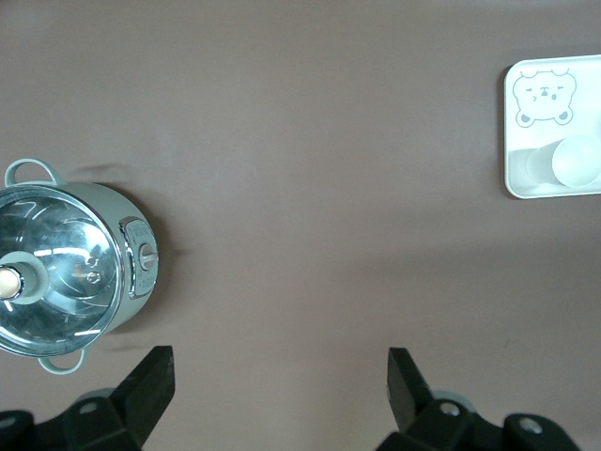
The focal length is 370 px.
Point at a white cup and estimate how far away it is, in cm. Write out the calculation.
Pixel: (568, 162)
Opposite edges: (563, 139), (563, 184)
Size in the image = 184 − 139 = 45 px
True size ≈ 6.6 cm
Distance from the camera = focal length × true size / size in the image = 370 × 6.6 / 45 = 54.3 cm
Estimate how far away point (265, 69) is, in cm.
59.4
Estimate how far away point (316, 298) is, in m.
0.634
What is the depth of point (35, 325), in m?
0.525
